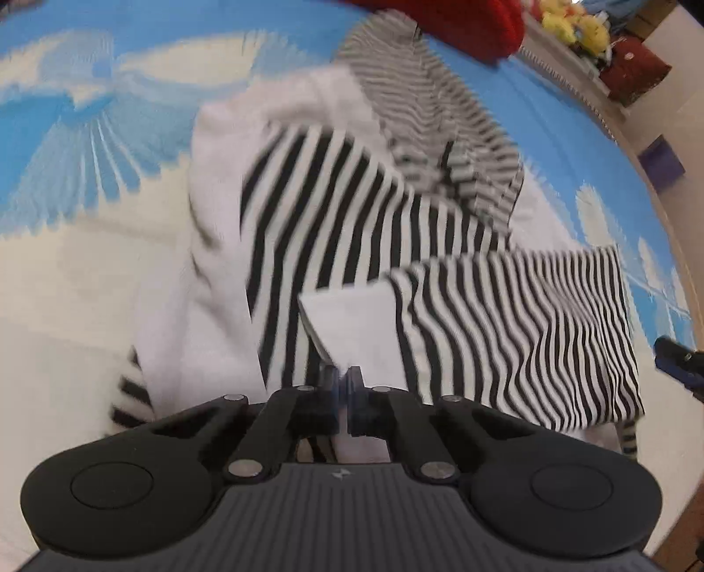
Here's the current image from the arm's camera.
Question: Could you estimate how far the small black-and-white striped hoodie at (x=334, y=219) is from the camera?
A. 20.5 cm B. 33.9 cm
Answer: A

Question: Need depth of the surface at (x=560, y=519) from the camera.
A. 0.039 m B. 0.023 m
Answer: A

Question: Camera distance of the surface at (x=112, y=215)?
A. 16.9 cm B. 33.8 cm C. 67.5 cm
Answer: A

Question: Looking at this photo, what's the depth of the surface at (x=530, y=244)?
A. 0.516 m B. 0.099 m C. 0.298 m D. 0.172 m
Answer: C

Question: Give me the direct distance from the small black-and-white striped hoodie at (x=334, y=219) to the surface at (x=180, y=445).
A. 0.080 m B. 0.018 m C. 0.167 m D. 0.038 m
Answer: C

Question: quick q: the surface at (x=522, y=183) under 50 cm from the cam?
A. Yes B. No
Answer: A

